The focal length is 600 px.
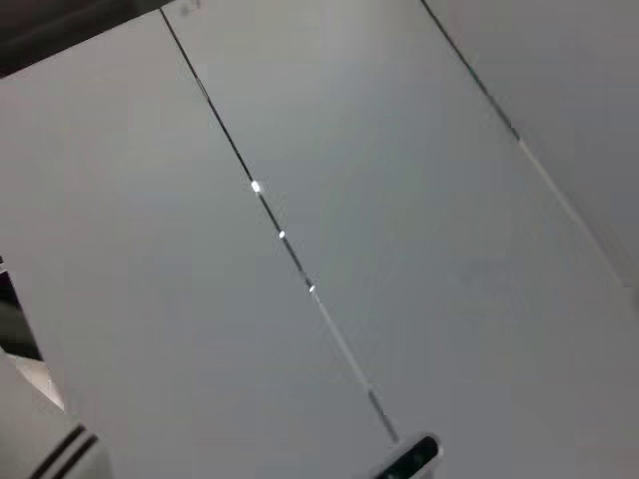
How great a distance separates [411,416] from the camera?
0.834 m

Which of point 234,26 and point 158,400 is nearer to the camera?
point 158,400

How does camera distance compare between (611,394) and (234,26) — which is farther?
(234,26)

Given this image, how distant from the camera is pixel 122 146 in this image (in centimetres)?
96.3

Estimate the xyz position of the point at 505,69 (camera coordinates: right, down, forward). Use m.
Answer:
(0.278, -0.267, 0.945)

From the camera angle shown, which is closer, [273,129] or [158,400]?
[158,400]

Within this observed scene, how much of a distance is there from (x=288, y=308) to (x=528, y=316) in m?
0.345

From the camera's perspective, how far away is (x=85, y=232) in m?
0.922

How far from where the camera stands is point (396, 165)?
947 mm

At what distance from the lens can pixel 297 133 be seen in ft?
3.172

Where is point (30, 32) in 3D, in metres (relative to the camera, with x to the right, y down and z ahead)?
(-1.072, -0.757, 2.210)

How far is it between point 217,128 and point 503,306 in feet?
1.701

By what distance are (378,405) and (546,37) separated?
570 millimetres

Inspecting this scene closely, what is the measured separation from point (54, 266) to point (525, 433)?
0.713 meters

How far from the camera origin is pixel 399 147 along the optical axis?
0.955 meters

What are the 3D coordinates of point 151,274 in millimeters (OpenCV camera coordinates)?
(-260, 50, 900)

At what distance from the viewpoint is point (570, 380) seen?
83.9 cm

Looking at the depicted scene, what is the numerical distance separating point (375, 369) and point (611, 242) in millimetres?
381

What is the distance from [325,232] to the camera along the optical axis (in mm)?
918

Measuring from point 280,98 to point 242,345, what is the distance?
1.325 ft

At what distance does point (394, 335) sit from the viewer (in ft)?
2.848
